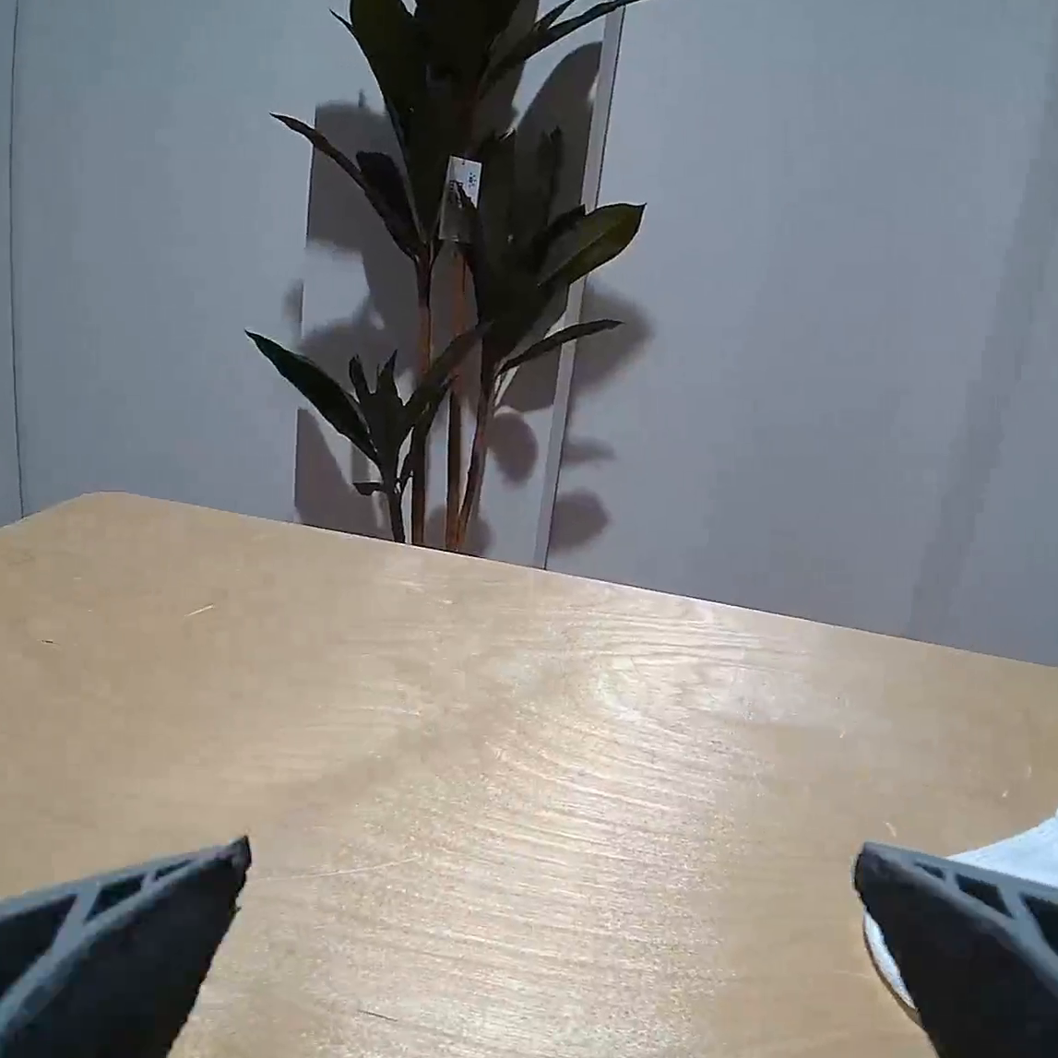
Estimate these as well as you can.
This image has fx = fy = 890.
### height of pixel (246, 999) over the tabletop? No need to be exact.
0 in

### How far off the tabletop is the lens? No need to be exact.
7 in

